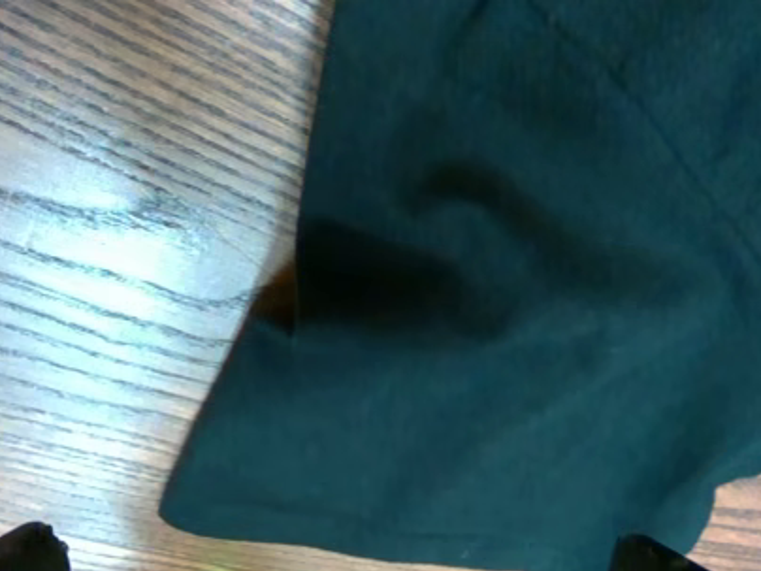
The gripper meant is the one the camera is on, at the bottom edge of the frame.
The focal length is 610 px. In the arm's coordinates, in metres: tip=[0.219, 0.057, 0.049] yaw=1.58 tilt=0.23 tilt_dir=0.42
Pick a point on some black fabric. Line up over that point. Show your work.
Black fabric: at (613, 323)
Where the gripper would land: (311, 326)
Error right in the picture: about 0.072 m
Error up in the picture: about -0.001 m
Picture right, in the arm's axes = (cos(yaw), sin(yaw)) = (cos(1.58), sin(1.58)) = (-0.009, 1.000)
Picture up, in the arm's axes = (-sin(yaw), cos(yaw)) = (-1.000, -0.009)
Move = error right * picture right + error up * picture up = 0.072 * (-0.009, 1.000) + (-0.001) * (-1.000, -0.009) = (0.000, 0.072) m
Target = tip + move = (0.219, 0.057) + (0.000, 0.072) = (0.219, 0.129) m
Length of the move = sqrt(0.000^2 + 0.072^2) = 0.072 m
Lined up before the move (within 0.02 m)? 0.072 >= 0.02, so no
